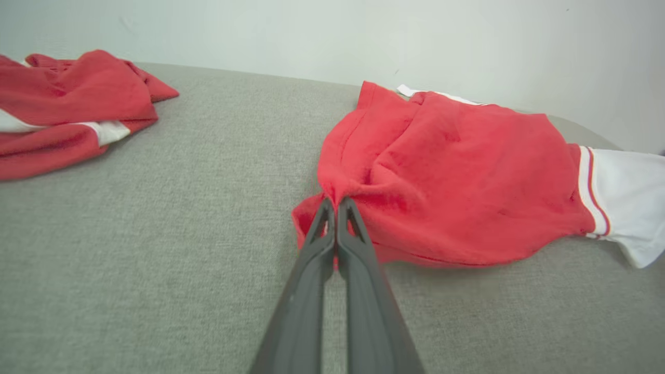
Find the depth of the shirt at pixel 446,176. I need it in centimetres.
21 cm

Measure the shirt at pixel 446,176 to the surface at 525,241, straight line. I need it in centimetres.
7 cm

Say how much deeper the surface at 242,14 sits than the surface at 485,245. I need it in centimetres.
30 cm

Of the surface at 263,230 and the surface at 446,206, which has the smaller depth?
the surface at 263,230

